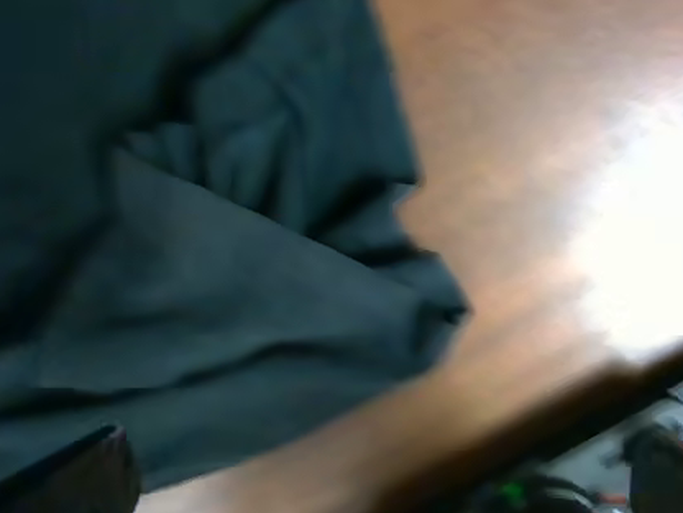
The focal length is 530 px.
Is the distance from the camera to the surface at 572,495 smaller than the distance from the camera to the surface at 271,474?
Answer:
yep
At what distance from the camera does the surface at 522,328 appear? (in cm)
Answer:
27.9 cm.
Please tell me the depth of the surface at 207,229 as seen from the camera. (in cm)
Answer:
About 26.8 cm.
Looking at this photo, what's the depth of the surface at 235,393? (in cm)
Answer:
About 29.2 cm.
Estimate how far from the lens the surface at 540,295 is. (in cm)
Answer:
Roughly 27.4 cm.
